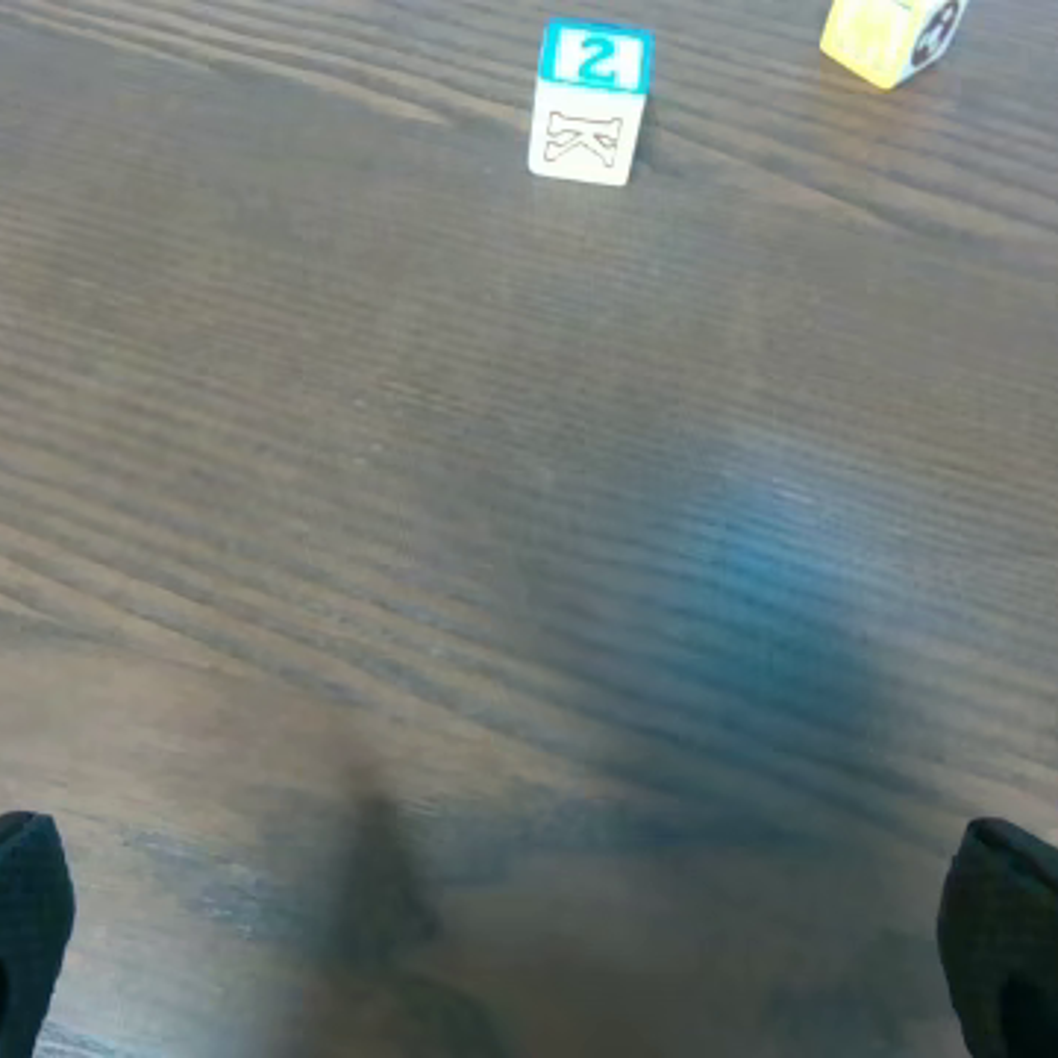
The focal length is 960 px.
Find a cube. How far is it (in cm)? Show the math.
Location: (891, 45)
Edges: (821, 45), (947, 45)
Span in the image = 947 − 821 = 126 px
Physical span ≈ 4.0 cm
Depth = focal length × physical span ÷ span in the image = 960 × 4.0 ÷ 126 = 30.5 cm
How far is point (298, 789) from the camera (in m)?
0.18
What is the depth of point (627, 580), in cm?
21.2
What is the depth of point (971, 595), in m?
0.21
